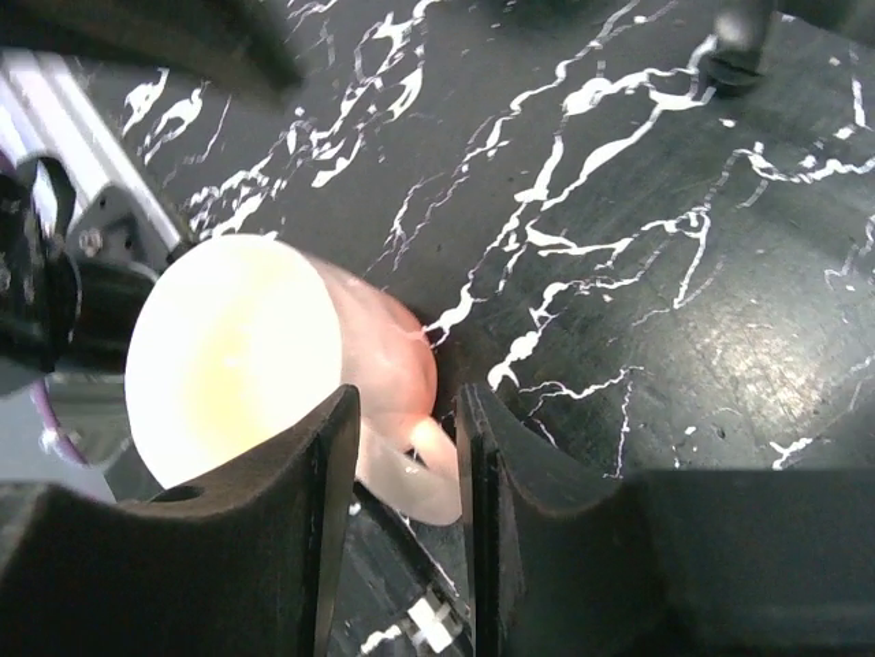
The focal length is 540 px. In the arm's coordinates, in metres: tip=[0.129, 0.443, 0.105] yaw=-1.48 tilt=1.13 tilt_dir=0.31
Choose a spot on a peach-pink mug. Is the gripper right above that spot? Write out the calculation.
Peach-pink mug: at (233, 356)
Spot straight below the gripper: (501, 410)
Error right in the picture: about -0.082 m
Error up in the picture: about 0.018 m
Picture right, in the arm's axes = (cos(yaw), sin(yaw)) = (cos(-1.48), sin(-1.48)) = (0.091, -0.996)
Picture up, in the arm's axes = (-sin(yaw), cos(yaw)) = (0.996, 0.091)
Move = error right * picture right + error up * picture up = -0.082 * (0.091, -0.996) + 0.018 * (0.996, 0.091) = (0.010, 0.083) m
Goal = tip + move = (0.129, 0.443) + (0.010, 0.083) = (0.139, 0.526) m
Length of the move = sqrt(0.010^2 + 0.083^2) = 0.084 m
Lined up (within 0.02 m)? 0.084 >= 0.02, so no
